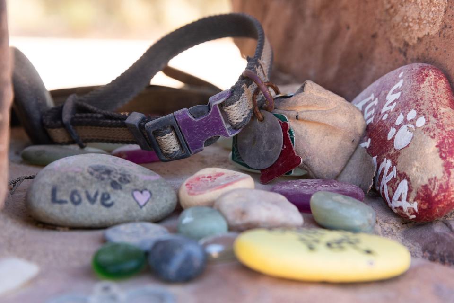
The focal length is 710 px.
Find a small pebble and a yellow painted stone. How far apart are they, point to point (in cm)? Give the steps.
Small pebble: pixel (311, 187), depth ≈ 37.6 cm
Yellow painted stone: pixel (321, 255), depth ≈ 29.6 cm
Difference across the image ≈ 2.5 cm
Depth difference = 37.6 − 29.6 = 8.0 cm
Distance = √(difference across the image² + depth difference²) = √(2.5² + 8.0²) = 8.4 cm
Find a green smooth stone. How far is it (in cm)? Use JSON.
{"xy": [53, 153], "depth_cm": 45.8}
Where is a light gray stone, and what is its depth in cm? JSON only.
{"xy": [99, 192], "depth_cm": 33.8}
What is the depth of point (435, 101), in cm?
38.5
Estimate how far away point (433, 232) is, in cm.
36.4
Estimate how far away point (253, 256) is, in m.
0.295
